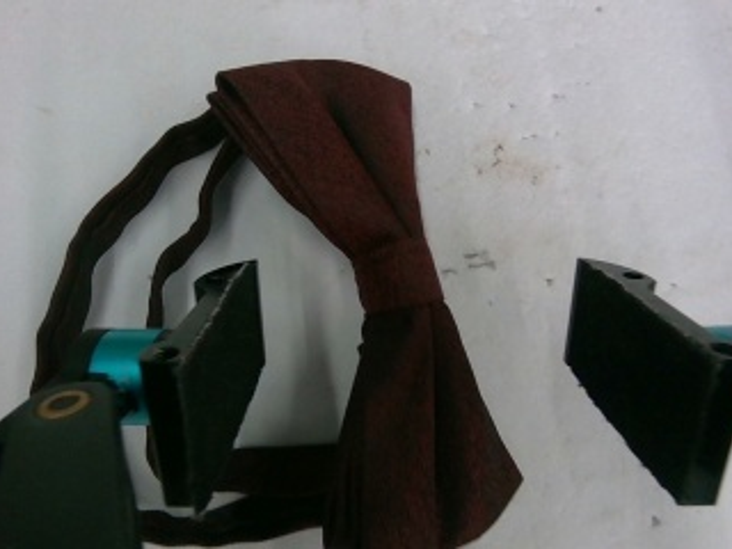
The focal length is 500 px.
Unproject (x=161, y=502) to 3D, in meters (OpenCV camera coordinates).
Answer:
(-0.044, 0.049, 0.107)

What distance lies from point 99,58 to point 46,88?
0.057ft

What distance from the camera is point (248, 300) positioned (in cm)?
9.4

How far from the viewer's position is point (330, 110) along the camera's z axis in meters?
0.13

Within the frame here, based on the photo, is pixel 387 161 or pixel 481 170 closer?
pixel 387 161

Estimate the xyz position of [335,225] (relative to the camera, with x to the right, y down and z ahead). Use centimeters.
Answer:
(-0.7, -1.2, 11.8)

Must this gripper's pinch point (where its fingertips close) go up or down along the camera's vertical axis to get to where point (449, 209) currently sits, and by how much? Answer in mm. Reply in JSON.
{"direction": "up", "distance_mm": 28}

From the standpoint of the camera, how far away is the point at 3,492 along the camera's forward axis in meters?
0.05

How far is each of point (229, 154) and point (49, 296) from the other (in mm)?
63

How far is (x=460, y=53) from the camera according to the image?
156mm

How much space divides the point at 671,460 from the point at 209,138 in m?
0.13

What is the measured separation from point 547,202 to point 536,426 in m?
0.07

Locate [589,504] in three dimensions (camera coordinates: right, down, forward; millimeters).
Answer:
(61, 62, 134)

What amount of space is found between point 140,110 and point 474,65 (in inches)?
4.04

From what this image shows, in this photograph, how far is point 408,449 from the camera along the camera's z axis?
100mm

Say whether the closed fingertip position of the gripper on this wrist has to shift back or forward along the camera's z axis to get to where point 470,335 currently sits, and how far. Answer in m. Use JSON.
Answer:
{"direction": "forward", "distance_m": 0.027}

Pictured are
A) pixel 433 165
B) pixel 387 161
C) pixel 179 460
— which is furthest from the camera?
pixel 433 165

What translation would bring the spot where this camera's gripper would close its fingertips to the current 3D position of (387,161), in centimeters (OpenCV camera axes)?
(-0.3, -3.7, 1.2)

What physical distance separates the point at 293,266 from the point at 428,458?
0.211ft

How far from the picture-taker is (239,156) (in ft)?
0.47

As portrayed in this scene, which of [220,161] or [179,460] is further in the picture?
[220,161]

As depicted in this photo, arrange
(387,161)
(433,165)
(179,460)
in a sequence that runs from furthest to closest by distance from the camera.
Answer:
(433,165) → (387,161) → (179,460)

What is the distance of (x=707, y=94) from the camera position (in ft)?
0.53

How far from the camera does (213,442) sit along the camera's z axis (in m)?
0.08

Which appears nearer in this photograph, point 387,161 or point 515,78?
point 387,161

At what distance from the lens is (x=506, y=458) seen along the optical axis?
125mm

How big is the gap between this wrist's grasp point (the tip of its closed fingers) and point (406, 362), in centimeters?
1.2
